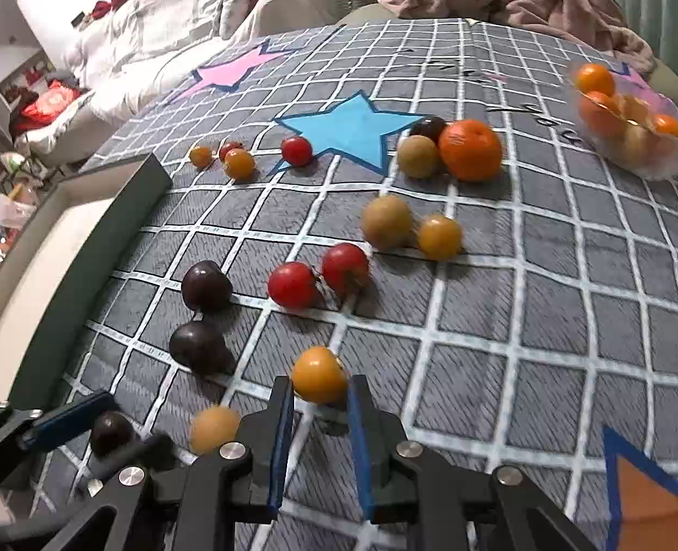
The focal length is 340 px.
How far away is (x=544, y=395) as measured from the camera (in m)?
0.11

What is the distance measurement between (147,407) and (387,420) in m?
0.13

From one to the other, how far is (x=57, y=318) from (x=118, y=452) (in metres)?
0.12

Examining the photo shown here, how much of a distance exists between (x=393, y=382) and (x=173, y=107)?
1.526 feet

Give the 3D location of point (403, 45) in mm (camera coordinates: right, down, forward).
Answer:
(87, -297, 352)

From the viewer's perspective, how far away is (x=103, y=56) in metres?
1.55

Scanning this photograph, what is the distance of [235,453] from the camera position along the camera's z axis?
0.07m

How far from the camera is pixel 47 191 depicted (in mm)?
1959

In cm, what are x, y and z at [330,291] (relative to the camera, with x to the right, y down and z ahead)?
(-0.4, 0.8, 16.2)

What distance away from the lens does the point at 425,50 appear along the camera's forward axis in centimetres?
33.3

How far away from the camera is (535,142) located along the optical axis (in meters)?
0.20

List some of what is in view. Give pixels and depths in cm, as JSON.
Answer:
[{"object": "orange", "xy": [471, 149], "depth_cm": 16.7}, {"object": "yellow cherry tomato", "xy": [319, 375], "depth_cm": 11.6}]

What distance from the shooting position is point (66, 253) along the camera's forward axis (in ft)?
0.80

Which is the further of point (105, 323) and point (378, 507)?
point (105, 323)

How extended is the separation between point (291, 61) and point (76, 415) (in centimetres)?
45.6

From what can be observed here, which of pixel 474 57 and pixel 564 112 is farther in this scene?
pixel 474 57

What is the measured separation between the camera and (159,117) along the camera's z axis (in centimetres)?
38.7
